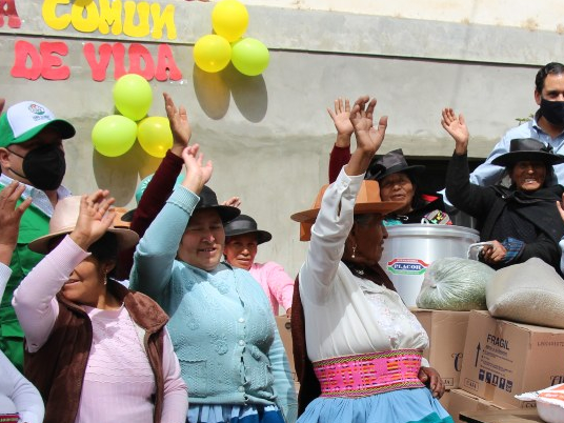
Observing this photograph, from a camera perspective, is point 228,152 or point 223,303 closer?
point 223,303

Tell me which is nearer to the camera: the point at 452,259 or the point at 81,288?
the point at 81,288

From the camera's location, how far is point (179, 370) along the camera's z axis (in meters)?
3.65

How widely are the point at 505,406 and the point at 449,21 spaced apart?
19.3 ft

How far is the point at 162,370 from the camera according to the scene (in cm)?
352

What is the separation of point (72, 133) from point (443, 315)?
1.84 metres

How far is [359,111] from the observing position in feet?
11.4

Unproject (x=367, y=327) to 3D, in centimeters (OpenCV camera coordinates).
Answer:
(32, 43, 355)

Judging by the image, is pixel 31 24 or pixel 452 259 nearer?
pixel 452 259

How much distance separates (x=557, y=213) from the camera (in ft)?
15.9

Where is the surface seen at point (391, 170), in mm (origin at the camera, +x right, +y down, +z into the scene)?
(508, -188, 4424)

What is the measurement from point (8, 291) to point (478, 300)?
204 cm

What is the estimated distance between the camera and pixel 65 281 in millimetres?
3250

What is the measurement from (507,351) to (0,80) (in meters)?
5.40

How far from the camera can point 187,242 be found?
157 inches

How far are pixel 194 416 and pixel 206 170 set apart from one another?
3.11 feet

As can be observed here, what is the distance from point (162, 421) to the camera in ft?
11.6

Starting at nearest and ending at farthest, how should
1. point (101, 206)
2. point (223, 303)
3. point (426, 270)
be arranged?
point (101, 206) → point (223, 303) → point (426, 270)

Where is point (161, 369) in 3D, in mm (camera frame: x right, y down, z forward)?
(-431, 572, 3509)

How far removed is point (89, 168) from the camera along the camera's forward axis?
836cm

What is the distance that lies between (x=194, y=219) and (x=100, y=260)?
533 millimetres

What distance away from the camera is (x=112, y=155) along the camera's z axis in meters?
8.11

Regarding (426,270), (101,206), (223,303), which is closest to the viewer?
(101,206)
